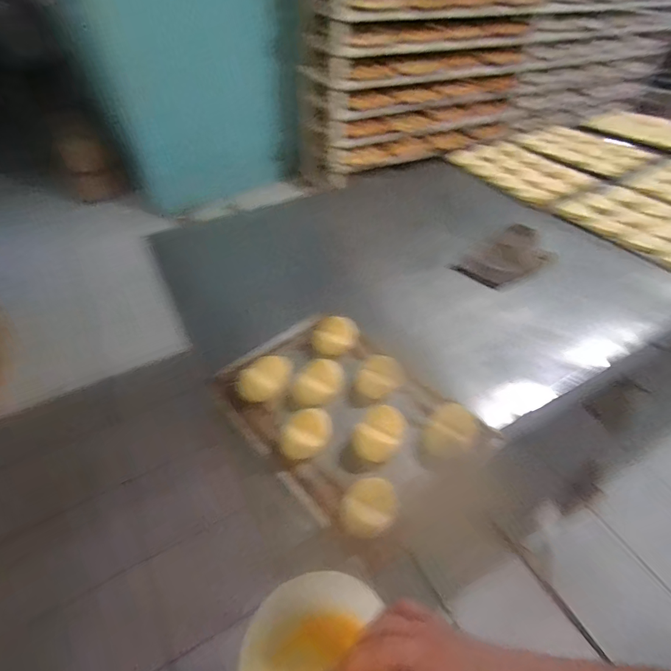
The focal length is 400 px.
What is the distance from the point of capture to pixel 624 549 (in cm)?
127.0

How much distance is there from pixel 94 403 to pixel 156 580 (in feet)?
2.402

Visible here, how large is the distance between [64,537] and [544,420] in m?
1.787

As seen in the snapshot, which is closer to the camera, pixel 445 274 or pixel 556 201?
pixel 445 274

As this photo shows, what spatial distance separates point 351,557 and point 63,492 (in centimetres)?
139.6

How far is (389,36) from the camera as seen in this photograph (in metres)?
2.226

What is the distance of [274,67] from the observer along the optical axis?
7.725ft

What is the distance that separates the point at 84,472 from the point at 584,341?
5.716 feet

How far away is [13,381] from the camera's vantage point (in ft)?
5.420

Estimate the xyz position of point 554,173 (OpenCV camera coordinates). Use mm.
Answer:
(811, -599, 1485)

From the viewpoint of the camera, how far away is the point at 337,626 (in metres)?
0.460

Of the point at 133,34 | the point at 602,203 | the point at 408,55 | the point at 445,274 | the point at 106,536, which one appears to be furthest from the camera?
the point at 408,55

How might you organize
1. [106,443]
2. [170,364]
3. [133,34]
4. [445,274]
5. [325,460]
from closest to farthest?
[325,460] < [445,274] < [106,443] < [170,364] < [133,34]

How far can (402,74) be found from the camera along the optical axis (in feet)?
7.952

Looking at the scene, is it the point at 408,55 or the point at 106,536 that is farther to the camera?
the point at 408,55

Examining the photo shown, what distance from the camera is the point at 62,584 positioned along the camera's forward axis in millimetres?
1335

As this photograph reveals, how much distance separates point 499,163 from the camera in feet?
4.897

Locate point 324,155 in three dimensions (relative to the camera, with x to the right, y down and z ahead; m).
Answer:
(-0.069, -1.166, 2.596)

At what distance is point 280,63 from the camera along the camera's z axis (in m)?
2.375

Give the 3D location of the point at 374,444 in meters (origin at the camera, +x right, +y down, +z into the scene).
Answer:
(0.065, 0.185, 0.679)

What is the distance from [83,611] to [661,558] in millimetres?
2009

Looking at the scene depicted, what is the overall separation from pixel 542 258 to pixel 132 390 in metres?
1.649

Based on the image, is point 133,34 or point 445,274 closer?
point 445,274
